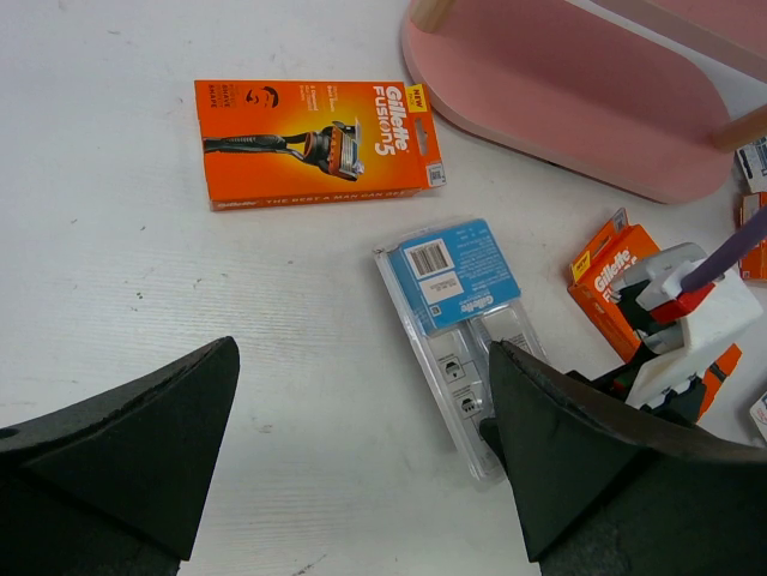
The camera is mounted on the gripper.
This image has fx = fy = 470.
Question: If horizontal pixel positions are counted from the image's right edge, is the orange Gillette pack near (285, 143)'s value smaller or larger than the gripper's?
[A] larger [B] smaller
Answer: A

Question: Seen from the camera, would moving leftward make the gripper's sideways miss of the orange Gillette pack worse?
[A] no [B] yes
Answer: A

